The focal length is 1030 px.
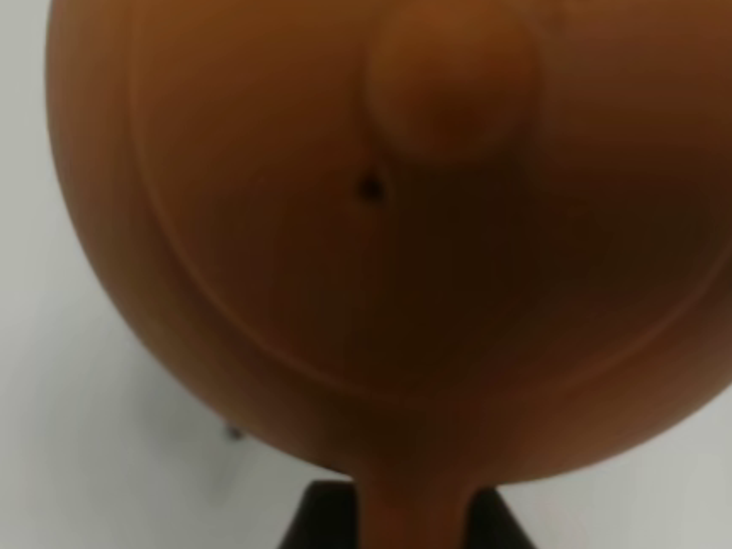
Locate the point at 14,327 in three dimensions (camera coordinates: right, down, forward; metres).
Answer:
(-0.118, 0.018, 0.350)

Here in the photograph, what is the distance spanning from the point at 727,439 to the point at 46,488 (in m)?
0.211

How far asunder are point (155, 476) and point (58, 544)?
1.66 inches

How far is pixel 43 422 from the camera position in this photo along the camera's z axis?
341 mm

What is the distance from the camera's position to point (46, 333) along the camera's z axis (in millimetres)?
344

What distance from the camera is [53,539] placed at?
334mm

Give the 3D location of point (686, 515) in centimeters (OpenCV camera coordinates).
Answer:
(7.9, 6.0, 25.6)

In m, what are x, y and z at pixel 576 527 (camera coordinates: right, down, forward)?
(0.054, 0.065, 0.266)

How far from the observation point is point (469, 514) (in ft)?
0.356

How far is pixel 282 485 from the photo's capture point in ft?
0.994

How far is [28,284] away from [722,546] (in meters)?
0.232

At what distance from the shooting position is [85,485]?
331mm

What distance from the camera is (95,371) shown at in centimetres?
33.4

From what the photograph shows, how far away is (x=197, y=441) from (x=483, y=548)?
0.738 feet

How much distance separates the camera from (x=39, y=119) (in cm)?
35.5

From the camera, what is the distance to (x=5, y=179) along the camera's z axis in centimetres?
35.8

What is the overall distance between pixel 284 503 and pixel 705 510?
0.387ft
